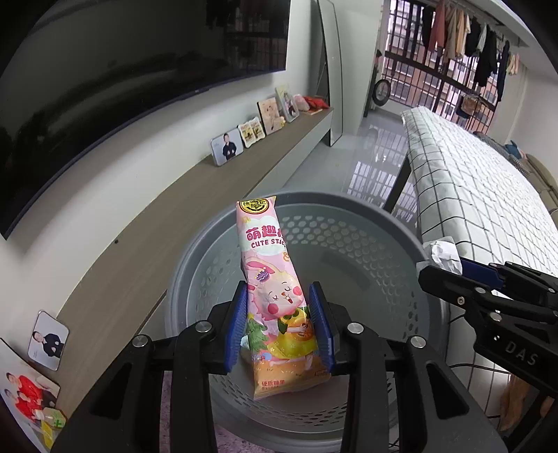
In camera coordinates, the long wooden shelf at pixel <195, 202> has a depth of 69.7 centimetres.
The camera is separated from the grey perforated basket at pixel <349, 206> by 24.1 centimetres.
The actual distance between the grey perforated basket at pixel <349, 206> and the pink candy wrapper at pixel <270, 279> is close to 16.6 centimetres.
Judging by eye, the pink candy wrapper at pixel <270, 279> is 11.0 centimetres from the camera.
Measured from the camera, the spot at <256, 192> is 81.4 centimetres away.
Between the spot at <346, 149> and the spot at <123, 262>, the one lying at greater depth is the spot at <346, 149>.
The spot at <393, 329> sits 22.0 centimetres from the camera.
In this image, the depth of the spot at <416, 155> is roughly 38.1 centimetres.
